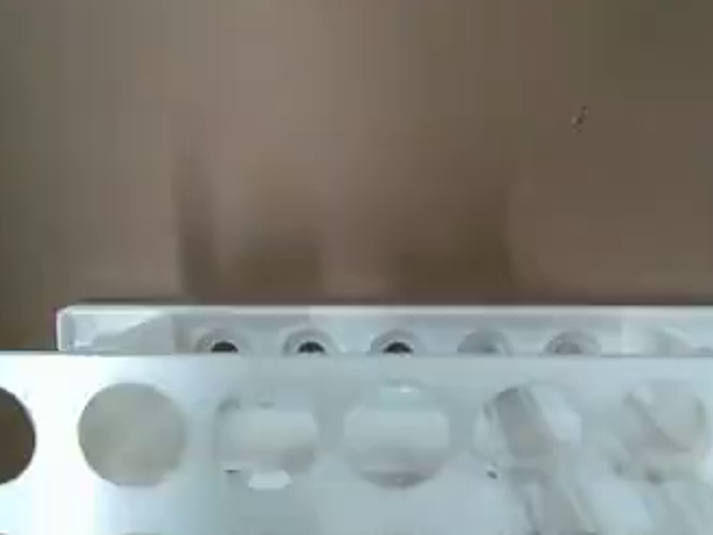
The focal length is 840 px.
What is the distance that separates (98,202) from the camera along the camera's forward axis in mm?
273

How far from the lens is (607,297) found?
0.267 m

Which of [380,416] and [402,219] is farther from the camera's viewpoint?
[402,219]

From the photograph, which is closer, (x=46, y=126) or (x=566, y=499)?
(x=566, y=499)

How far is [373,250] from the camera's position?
270mm

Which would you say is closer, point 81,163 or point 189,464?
point 189,464

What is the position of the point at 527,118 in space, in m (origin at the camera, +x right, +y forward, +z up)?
(0.053, 0.264, 0.046)

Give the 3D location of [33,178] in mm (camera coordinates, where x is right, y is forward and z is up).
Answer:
(-100, 274, 27)

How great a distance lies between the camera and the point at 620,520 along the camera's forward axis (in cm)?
17.4

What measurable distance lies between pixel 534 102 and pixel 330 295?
0.286ft

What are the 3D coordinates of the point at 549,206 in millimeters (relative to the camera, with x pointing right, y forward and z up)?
(61, 266, 19)

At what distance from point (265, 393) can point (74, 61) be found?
14.5 cm

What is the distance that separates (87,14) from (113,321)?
0.093m

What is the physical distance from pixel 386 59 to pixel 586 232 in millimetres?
82

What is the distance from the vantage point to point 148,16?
0.269 m

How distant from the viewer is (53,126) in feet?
0.894

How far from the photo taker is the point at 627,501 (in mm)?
174

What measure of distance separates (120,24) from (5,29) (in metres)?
0.035

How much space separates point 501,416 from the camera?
0.578 ft

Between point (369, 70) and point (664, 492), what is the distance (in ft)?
0.510

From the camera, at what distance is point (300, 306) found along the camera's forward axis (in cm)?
27.1
